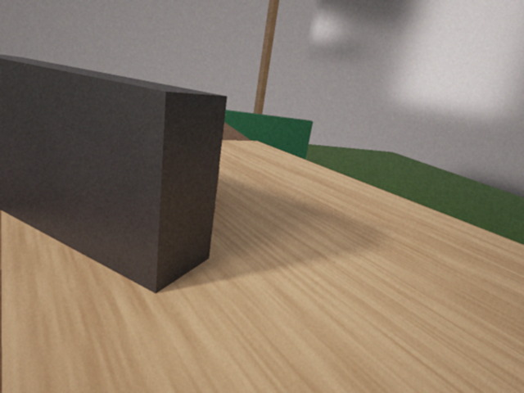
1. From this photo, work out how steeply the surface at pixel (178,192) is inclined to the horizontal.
90 deg
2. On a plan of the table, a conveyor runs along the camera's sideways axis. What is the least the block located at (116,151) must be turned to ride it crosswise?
65 deg
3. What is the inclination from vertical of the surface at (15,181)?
0 deg
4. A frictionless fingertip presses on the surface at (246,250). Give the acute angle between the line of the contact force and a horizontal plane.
90 deg
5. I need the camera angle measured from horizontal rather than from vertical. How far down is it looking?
19 deg
